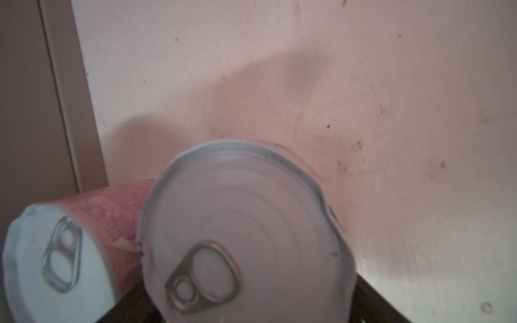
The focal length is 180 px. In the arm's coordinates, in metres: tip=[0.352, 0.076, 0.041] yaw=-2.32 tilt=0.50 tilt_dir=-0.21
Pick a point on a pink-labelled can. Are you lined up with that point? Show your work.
Pink-labelled can: pixel (55, 257)
Where the gripper would land: (257, 238)
Error right in the picture ≈ -0.083 m
Error up in the picture ≈ 0.009 m (measured in the arm's xy plane; from this camera angle, the point appears below the landing spot)
Picture right, in the arm's axes = (cos(yaw), sin(yaw)) = (cos(-2.32), sin(-2.32)) = (-0.681, -0.732)
Picture up, in the arm's axes = (-sin(yaw), cos(yaw)) = (0.732, -0.681)
Move = error right × picture right + error up × picture up = -0.083 × (-0.681, -0.732) + 0.009 × (0.732, -0.681) = (0.063, 0.055) m
Goal = tip + move = (0.352, 0.076) + (0.063, 0.055) = (0.415, 0.131) m
Length of the move = √(0.063² + 0.055²) = 0.084 m
Lined up (within 0.02 m)? 0.084 ≥ 0.02, so no
